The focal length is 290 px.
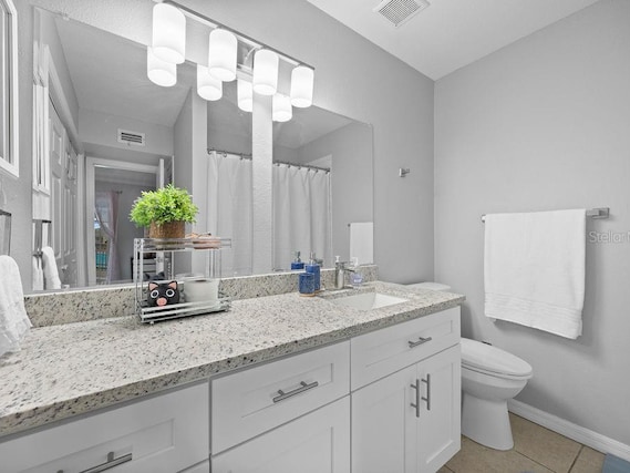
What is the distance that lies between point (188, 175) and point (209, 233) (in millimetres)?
263

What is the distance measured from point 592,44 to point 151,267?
260 cm

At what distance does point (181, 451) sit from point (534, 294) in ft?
6.79

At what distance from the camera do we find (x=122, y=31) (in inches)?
41.5

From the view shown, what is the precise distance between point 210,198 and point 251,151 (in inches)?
13.4

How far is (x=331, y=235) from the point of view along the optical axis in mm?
1744

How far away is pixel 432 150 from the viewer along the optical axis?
2.45 metres

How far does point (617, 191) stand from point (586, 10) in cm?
106

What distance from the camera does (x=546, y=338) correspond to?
1.87m

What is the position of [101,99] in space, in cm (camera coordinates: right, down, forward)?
(-79, -51, 101)

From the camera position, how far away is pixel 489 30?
191 centimetres

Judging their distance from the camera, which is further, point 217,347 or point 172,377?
point 217,347

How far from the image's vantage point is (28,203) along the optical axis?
880mm

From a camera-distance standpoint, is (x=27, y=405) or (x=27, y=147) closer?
(x=27, y=405)

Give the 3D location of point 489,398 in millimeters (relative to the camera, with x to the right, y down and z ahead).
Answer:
(972, 905, 1659)

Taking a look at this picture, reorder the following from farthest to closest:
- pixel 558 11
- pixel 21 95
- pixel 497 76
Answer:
pixel 497 76
pixel 558 11
pixel 21 95

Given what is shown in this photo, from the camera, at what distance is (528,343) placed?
6.37 ft

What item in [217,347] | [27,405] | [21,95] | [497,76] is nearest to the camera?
[27,405]

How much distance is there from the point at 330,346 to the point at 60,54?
1.35 meters

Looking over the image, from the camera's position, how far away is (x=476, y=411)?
5.61 ft

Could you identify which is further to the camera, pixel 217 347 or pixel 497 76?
pixel 497 76

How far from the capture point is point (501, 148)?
208 cm

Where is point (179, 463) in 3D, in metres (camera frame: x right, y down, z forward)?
(-0.29, 0.49, 0.60)
